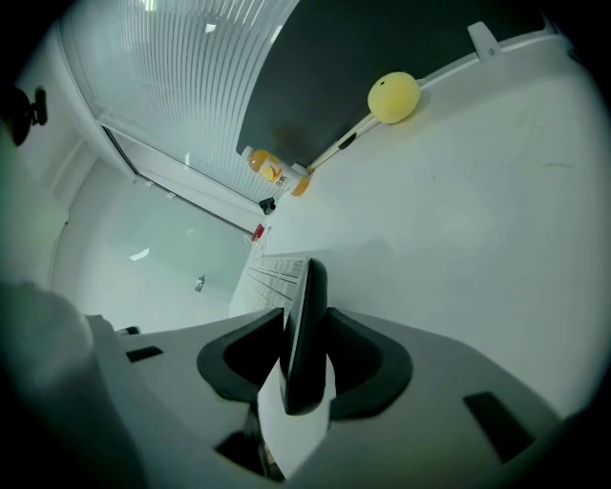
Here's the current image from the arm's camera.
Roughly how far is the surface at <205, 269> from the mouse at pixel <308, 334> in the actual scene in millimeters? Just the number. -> 1642
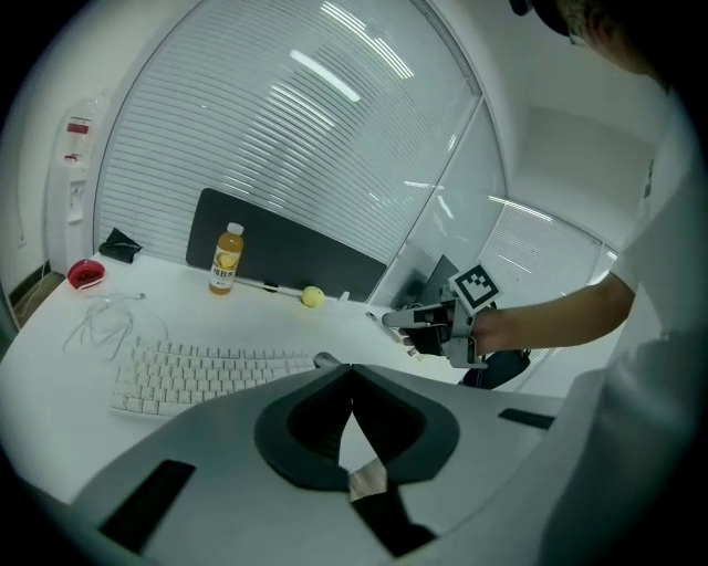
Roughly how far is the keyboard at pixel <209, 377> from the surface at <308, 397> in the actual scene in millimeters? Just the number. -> 247
